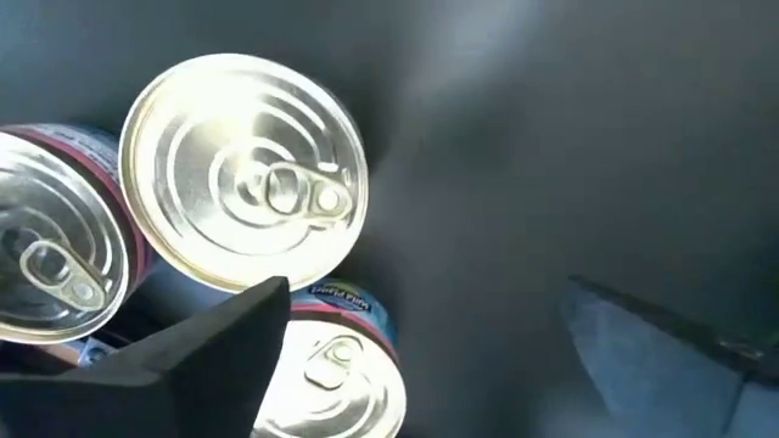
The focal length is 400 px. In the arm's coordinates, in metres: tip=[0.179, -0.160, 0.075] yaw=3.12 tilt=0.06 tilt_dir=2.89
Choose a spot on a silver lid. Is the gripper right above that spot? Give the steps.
Silver lid: at (245, 169)
Where the gripper would land: (405, 200)
Gap right in the picture ≈ -0.061 m
Gap up in the picture ≈ 0.025 m
Picture right, in the arm's axes = (cos(yaw), sin(yaw)) = (cos(3.12), sin(3.12)) = (-1.000, 0.022)
Picture up, in the arm's axes = (-sin(yaw), cos(yaw)) = (-0.022, -1.000)
Move = gap right × picture right + gap up × picture up = -0.061 × (-1.000, 0.022) + 0.025 × (-0.022, -1.000) = (0.060, -0.026) m
New position = tip + move = (0.179, -0.160) + (0.060, -0.026) = (0.239, -0.186) m
Distance to move = √(0.060² + (-0.026)²) = 0.065 m
Lined up (within 0.02 m)? 0.065 ≥ 0.02, so no
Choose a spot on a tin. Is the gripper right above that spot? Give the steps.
Tin: at (74, 248)
Where the gripper would land: (405, 200)
Gap right in the picture ≈ -0.126 m
Gap up in the picture ≈ -0.003 m
Picture right, in the arm's axes = (cos(yaw), sin(yaw)) = (cos(3.12), sin(3.12)) = (-1.000, 0.022)
Picture up, in the arm's axes = (-sin(yaw), cos(yaw)) = (-0.022, -1.000)
Move = gap right × picture right + gap up × picture up = -0.126 × (-1.000, 0.022) + (-0.003) × (-0.022, -1.000) = (0.126, 0.000) m
New position = tip + move = (0.179, -0.160) + (0.126, 0.000) = (0.305, -0.160) m
Distance to move = √(0.126² + 0.000²) = 0.126 m
Lined up (within 0.02 m)? 0.126 ≥ 0.02, so no
